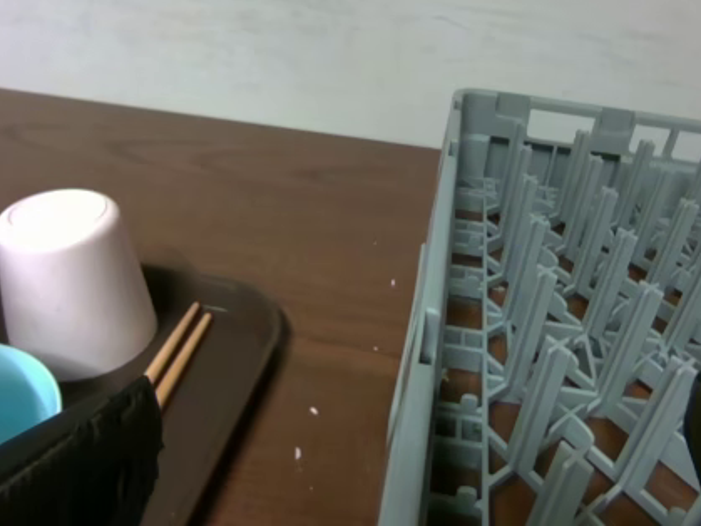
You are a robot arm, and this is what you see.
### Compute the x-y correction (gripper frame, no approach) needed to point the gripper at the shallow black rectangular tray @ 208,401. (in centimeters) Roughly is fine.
Go 11 cm left and 14 cm down.

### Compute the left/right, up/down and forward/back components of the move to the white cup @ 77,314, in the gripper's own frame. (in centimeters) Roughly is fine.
You'd move 17 cm left, 9 cm down and 16 cm forward.

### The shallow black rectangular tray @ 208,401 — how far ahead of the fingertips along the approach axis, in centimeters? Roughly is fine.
Close to 15 cm.

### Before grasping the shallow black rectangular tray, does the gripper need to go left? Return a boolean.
true

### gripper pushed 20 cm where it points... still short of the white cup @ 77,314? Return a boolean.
false

